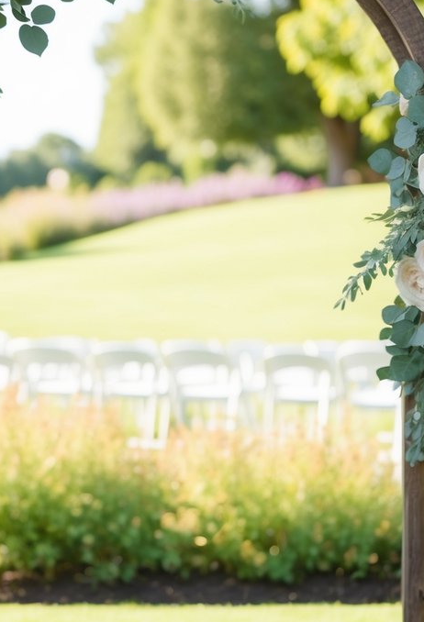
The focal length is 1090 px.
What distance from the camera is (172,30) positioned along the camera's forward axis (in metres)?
26.8

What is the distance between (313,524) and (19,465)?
5.48ft

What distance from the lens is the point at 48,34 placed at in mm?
3095

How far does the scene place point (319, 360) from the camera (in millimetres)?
7795

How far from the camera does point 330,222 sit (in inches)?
713

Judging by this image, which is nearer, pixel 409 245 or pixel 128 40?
pixel 409 245

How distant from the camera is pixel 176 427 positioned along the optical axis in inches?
324

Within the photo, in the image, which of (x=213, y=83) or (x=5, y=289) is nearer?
(x=5, y=289)

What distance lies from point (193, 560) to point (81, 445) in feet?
2.96

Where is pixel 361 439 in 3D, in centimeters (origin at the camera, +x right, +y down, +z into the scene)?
(91, 79, 677)

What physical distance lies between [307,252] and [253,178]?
26.7 ft

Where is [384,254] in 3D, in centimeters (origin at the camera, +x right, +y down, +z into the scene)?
(47, -16, 301)

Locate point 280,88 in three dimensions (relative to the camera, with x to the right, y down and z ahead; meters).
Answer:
(1.63, -5.31, 25.80)

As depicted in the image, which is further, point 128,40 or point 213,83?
point 128,40

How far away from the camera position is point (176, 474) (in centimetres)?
633

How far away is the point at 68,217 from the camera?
73.7ft

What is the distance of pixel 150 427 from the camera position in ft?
29.2

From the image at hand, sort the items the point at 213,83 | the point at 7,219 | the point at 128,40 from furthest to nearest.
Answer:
the point at 128,40
the point at 213,83
the point at 7,219

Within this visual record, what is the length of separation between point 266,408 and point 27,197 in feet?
50.1

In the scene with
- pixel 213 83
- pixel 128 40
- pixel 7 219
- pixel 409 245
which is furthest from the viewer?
pixel 128 40

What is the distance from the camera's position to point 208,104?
26415mm

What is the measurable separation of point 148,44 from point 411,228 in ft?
87.0

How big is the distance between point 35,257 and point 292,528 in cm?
1558
